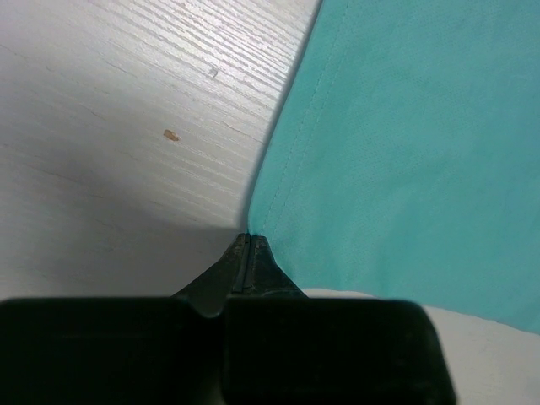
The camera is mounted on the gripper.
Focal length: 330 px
Question: Is point (503, 271) in front of point (416, 142), as seen from the camera?
A) No
B) Yes
Answer: A)

Question: I need to know if point (239, 41) is closer than 0.05 metres to the camera.
A) No
B) Yes
Answer: A)

Question: Depth reading at point (318, 42)?
A) 0.137 metres
B) 0.063 metres
Answer: A)

Question: Depth of point (122, 193) from the viewer?
A) 0.192 metres
B) 0.093 metres
C) 0.134 metres
D) 0.275 metres
Answer: C)

